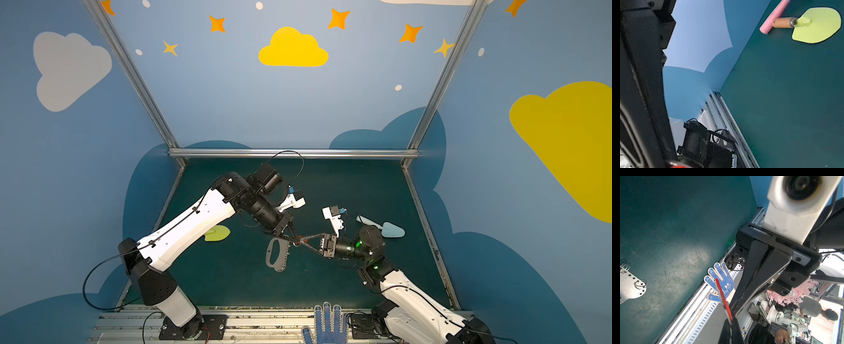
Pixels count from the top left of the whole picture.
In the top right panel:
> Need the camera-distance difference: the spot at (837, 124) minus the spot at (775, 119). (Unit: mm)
around -110 mm
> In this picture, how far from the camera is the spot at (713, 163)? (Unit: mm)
around 488 mm
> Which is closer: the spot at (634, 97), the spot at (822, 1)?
the spot at (634, 97)
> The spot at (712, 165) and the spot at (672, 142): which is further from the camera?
the spot at (712, 165)
